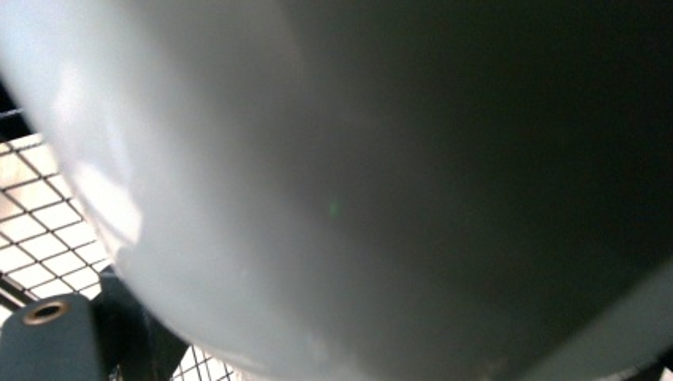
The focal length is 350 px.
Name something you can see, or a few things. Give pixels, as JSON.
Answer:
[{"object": "bottle", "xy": [357, 159]}]

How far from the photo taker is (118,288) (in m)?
0.07

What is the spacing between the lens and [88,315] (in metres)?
0.06

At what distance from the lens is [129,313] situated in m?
0.07

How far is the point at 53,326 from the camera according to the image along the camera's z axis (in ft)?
0.20

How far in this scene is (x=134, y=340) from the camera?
0.07m

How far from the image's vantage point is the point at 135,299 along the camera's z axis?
68 mm

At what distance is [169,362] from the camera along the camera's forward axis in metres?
0.07

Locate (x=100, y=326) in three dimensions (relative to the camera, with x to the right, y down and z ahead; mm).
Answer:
(-44, 26, 64)

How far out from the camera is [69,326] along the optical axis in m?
0.06

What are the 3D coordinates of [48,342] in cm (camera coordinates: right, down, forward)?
(-4.8, 2.5, 5.7)
